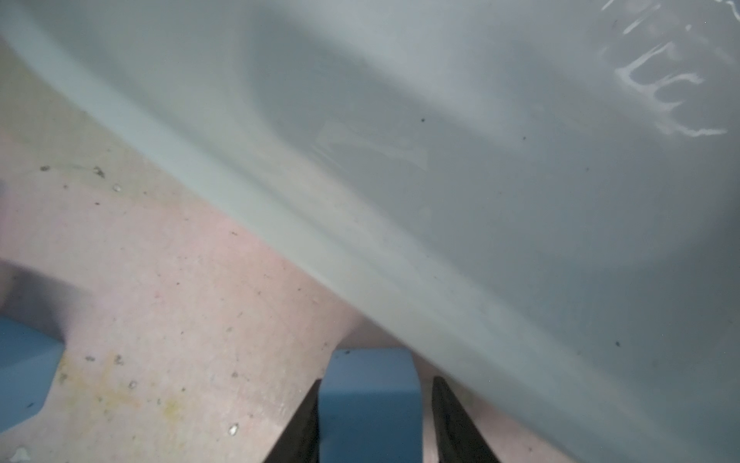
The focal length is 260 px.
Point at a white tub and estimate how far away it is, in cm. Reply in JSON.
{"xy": [486, 159], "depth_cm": 10.1}
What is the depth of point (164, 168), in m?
0.104
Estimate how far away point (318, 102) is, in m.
0.102
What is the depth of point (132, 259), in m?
0.104
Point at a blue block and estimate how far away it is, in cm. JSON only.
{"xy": [371, 388], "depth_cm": 7.8}
